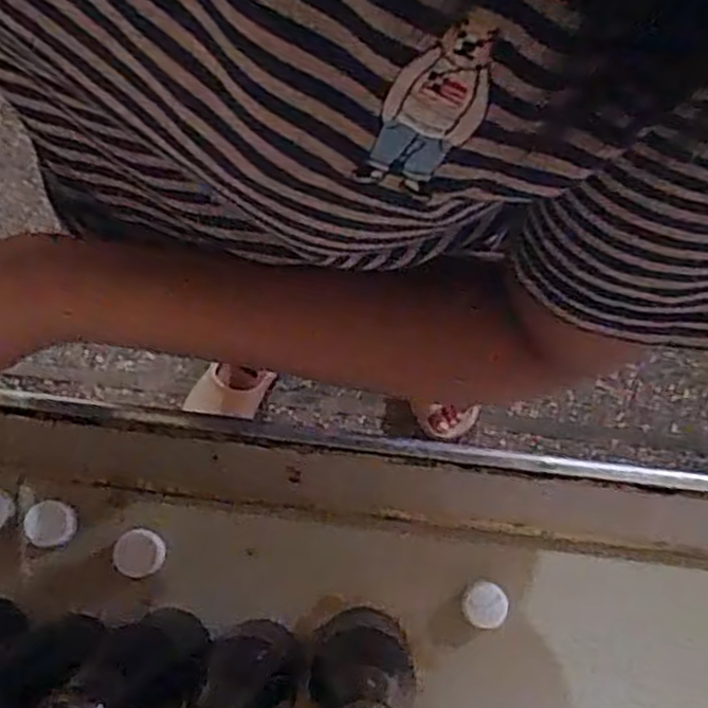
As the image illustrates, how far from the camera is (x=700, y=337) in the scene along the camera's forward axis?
31.1cm

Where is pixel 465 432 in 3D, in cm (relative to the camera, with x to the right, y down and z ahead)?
(19.3, 13.6, 137.2)

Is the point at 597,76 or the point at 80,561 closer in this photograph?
the point at 597,76

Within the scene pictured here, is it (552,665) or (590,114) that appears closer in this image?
(590,114)

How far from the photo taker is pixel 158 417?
54.6 cm

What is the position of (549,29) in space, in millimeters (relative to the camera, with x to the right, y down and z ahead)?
(48, -80, 193)

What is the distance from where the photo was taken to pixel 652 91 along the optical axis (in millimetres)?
194

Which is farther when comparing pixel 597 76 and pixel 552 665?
pixel 552 665

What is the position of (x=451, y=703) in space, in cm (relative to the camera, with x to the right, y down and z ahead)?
(6.4, 23.1, 52.4)

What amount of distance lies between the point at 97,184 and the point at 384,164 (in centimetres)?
18.6

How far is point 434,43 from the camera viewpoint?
205 millimetres

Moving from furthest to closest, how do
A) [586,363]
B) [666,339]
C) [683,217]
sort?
1. [586,363]
2. [666,339]
3. [683,217]

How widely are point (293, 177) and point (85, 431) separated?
38.2 centimetres

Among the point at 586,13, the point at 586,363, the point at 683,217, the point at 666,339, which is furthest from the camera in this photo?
the point at 586,363

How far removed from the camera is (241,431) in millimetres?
542

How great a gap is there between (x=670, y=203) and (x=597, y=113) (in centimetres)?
6.3

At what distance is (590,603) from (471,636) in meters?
0.087

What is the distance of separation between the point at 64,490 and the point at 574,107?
0.468 metres

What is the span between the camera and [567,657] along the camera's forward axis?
53.4 cm

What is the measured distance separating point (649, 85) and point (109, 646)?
1.372ft

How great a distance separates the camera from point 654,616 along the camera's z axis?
0.548 meters

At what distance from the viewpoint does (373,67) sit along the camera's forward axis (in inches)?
8.42

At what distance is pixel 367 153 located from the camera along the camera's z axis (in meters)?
0.233
